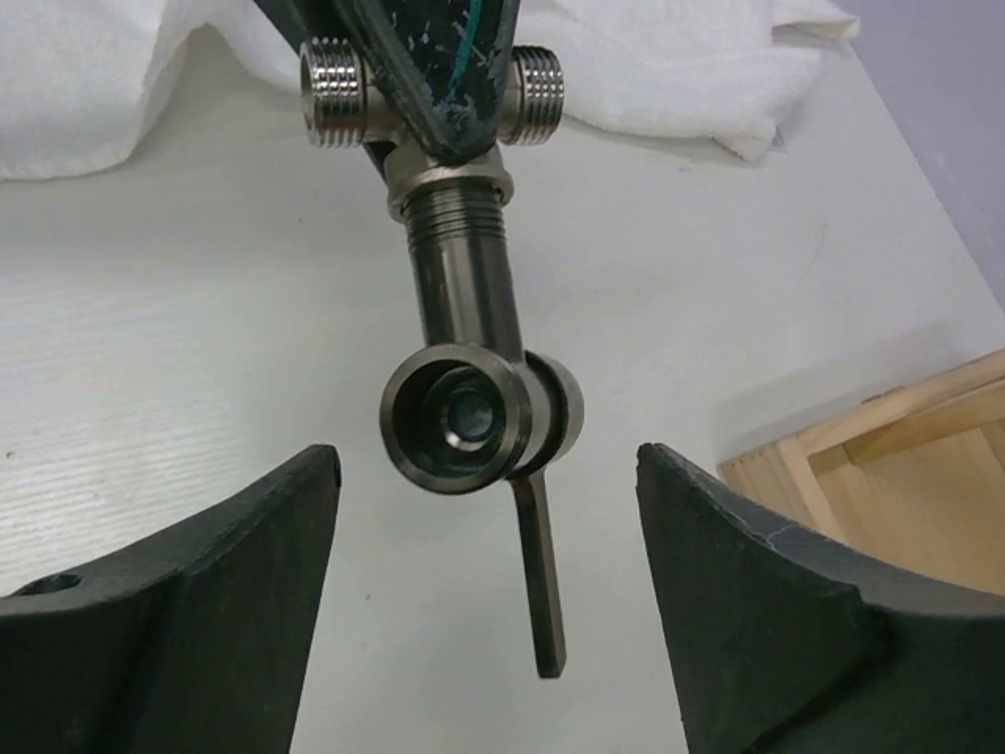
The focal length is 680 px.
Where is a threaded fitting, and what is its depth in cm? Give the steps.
Pixel: (332, 63)
Opposite edges: (333, 40), (333, 146)
Size in the image = 146 − 40 = 106 px
Actual size ≈ 1.9 cm
Distance = focal length × actual size / size in the image = 680 × 1.9 / 106 = 12.2 cm
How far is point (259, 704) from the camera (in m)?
0.098
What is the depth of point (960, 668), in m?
0.049
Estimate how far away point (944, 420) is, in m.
0.357
